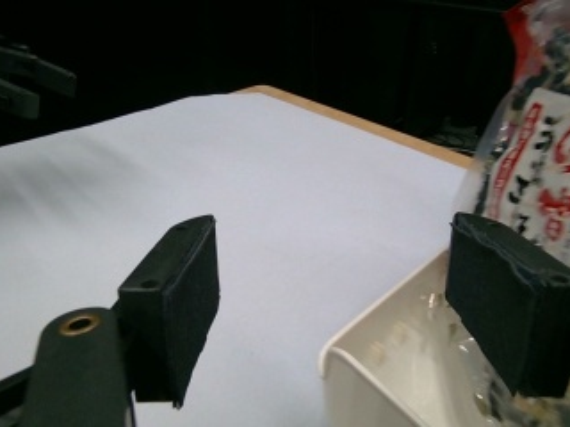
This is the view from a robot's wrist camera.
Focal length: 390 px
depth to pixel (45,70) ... 39 centimeters
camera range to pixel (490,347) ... 8 centimeters
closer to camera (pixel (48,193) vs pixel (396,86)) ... pixel (48,193)
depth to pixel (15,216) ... 41 centimeters
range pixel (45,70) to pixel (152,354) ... 43 centimeters
